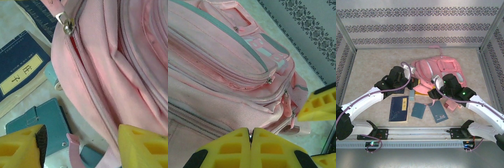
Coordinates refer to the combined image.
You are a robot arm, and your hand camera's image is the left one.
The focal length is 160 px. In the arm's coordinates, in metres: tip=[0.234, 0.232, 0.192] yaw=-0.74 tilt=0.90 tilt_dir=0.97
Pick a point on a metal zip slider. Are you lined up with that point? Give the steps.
Metal zip slider: pixel (67, 25)
Going straight down, the gripper lands at: (101, 141)
Gap right in the picture ≈ -0.010 m
Gap up in the picture ≈ 0.079 m
Picture right, in the arm's axes = (cos(yaw), sin(yaw)) = (cos(-0.74), sin(-0.74)) = (0.738, -0.674)
Picture up, in the arm's axes = (-sin(yaw), cos(yaw)) = (0.674, 0.738)
Move = gap right × picture right + gap up × picture up = -0.010 × (0.738, -0.674) + 0.079 × (0.674, 0.738) = (0.046, 0.065) m
New position = tip + move = (0.234, 0.232) + (0.046, 0.065) = (0.280, 0.297) m
Distance to move = √(0.046² + 0.065²) = 0.080 m
Lined up (within 0.02 m)? 0.080 ≥ 0.02, so no
